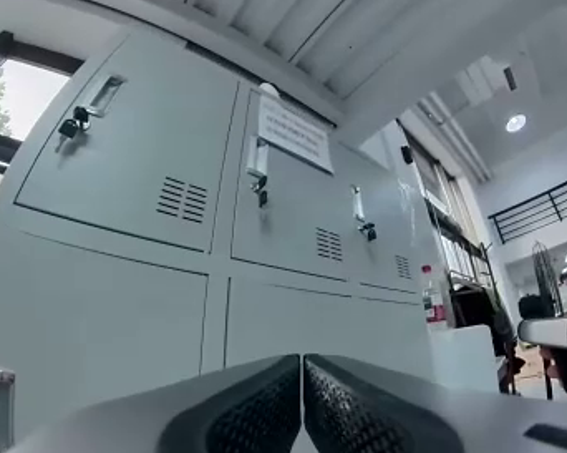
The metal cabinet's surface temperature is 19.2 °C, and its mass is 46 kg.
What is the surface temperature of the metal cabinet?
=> The metal cabinet's surface temperature is 19.2 °C.
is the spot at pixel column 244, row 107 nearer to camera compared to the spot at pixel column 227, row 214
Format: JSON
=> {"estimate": false}
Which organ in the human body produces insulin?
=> The pancreas
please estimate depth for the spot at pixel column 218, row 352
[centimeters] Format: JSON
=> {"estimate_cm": 29.5}
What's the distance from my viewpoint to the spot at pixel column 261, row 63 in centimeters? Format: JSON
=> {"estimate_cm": 133.5}
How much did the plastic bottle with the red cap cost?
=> The photo can't show what the bottle cost, so I can't tell.
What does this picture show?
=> A low, tilted view past a gripper's dark fingers shows pale grey metal lockers with keys in their locks, in a high-ceilinged room with a railing on the right.
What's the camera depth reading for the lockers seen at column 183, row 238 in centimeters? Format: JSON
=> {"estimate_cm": 33.1}
